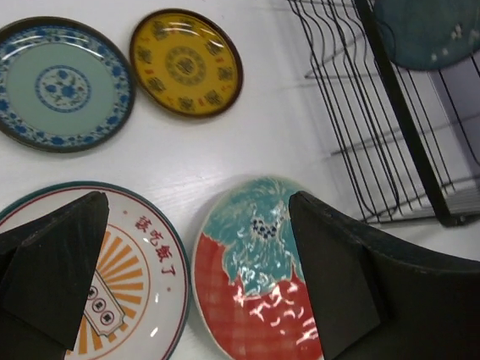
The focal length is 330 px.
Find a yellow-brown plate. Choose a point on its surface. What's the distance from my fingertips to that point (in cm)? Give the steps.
Where the fingertips would meet: at (198, 197), depth ≈ 14.9 cm
Yellow-brown plate: at (185, 59), depth ≈ 42.0 cm
Ahead = object depth - fingertip depth = 42.0 - 14.9 = 27.1 cm
Right of the fingertips ≈ -2.7 cm
Down from the fingertips ≈ -14.6 cm
Distance = sqrt(ahead^2 + right^2 + down^2) = sqrt(27.1^2 + (-2.7)^2 + (-14.6)^2) = 30.9 cm
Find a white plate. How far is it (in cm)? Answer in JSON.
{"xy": [136, 307], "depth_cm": 31.8}
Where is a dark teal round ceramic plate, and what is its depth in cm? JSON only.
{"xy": [53, 82], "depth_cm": 34.2}
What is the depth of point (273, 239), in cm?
39.8
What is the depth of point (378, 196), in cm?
50.9
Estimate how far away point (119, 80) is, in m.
0.37
